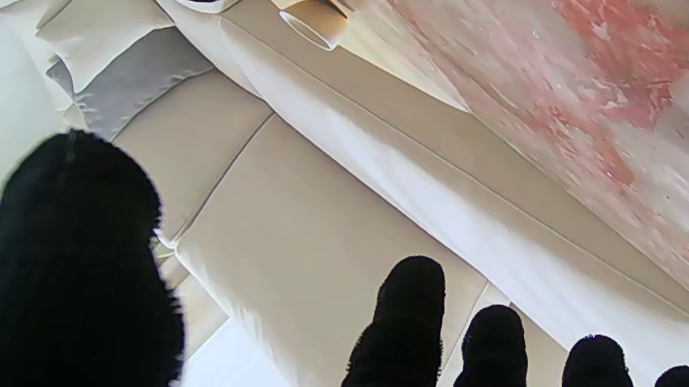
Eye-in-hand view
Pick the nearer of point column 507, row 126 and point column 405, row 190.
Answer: point column 507, row 126
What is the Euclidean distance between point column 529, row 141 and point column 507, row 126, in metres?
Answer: 0.033
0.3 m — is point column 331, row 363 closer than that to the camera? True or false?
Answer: false
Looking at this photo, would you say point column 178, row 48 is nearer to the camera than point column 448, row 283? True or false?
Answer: false
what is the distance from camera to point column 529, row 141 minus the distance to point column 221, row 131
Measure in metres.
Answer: -0.270
